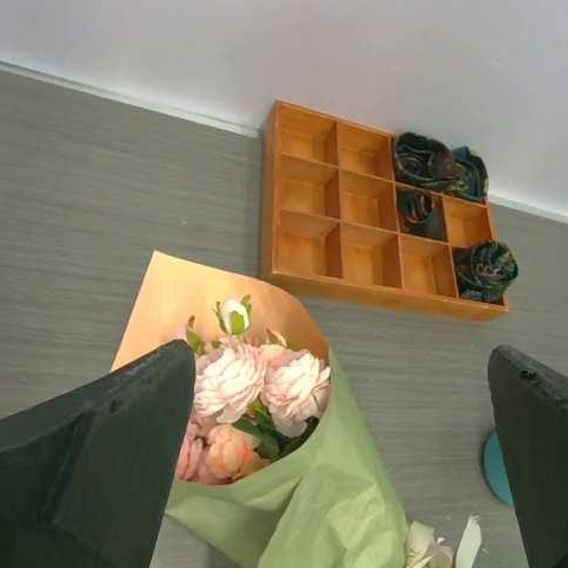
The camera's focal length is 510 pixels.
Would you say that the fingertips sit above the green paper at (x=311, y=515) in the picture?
yes
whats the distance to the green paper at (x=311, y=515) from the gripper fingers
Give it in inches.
12.9 inches
